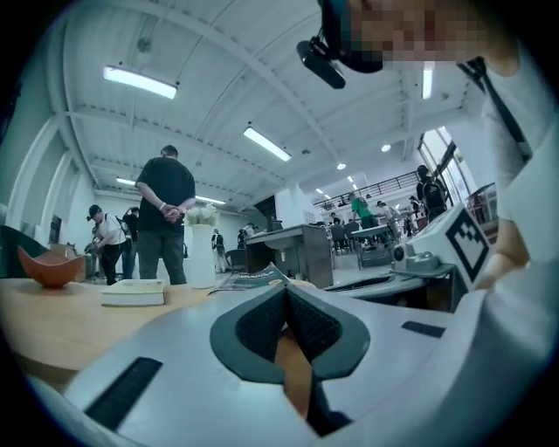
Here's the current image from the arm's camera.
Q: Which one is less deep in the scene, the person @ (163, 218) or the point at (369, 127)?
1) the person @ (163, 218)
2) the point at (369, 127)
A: 1) the person @ (163, 218)
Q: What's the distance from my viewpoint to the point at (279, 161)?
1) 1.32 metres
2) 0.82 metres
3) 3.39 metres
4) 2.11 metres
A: 3) 3.39 metres
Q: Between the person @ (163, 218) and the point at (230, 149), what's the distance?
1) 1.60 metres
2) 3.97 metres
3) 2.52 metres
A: 3) 2.52 metres
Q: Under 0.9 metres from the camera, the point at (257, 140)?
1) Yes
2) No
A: 2) No
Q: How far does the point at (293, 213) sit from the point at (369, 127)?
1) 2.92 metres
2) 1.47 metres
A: 1) 2.92 metres
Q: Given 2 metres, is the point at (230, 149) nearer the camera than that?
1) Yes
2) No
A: 2) No
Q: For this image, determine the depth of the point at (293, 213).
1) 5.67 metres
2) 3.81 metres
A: 2) 3.81 metres
